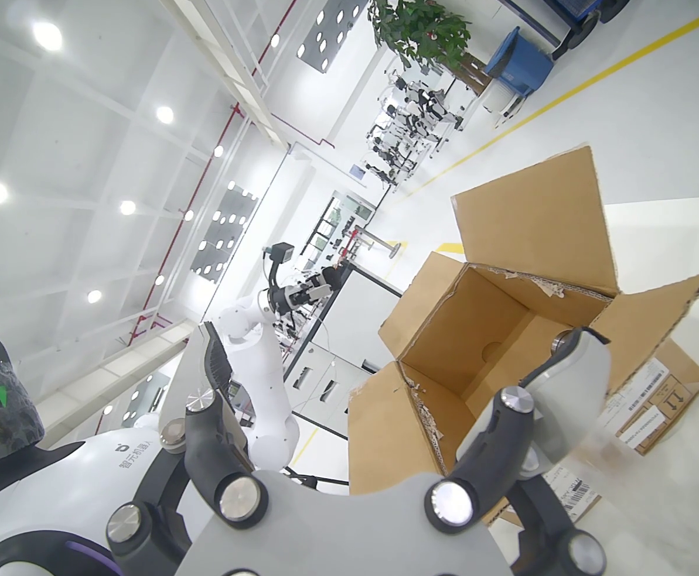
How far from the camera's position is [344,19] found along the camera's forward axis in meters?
4.183

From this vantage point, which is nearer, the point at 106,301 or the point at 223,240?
the point at 106,301

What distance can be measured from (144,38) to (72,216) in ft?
6.051

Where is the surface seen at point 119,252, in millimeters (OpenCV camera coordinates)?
(-2834, -443, 3579)

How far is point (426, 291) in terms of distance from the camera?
56.5 cm

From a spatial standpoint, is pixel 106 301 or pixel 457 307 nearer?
pixel 457 307

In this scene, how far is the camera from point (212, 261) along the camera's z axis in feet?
16.793

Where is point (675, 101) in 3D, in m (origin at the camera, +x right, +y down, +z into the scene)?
(1.484, -0.841, 1.069)

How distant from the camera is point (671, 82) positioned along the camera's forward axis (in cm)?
112.3

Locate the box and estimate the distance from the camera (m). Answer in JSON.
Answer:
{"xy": [495, 332], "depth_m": 0.528}

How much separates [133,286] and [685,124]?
5.570m

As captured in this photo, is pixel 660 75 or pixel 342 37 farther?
pixel 342 37

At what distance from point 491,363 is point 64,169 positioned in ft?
12.047

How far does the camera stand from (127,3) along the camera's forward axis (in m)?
2.145

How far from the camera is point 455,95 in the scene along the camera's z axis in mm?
3856

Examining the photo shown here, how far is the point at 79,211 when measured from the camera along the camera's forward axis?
2838mm

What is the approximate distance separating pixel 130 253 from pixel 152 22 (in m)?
2.585

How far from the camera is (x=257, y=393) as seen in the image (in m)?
0.651
